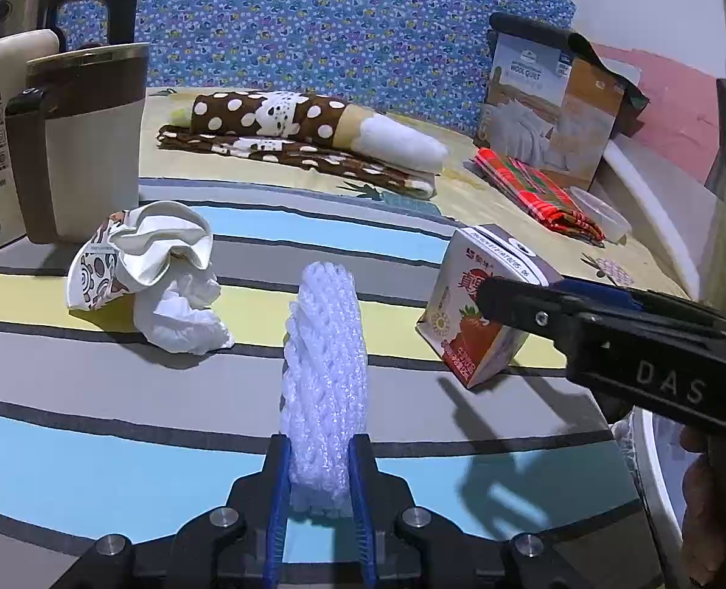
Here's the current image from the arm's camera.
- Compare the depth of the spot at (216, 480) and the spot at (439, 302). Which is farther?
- the spot at (439, 302)
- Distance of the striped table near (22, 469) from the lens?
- approximately 0.087 m
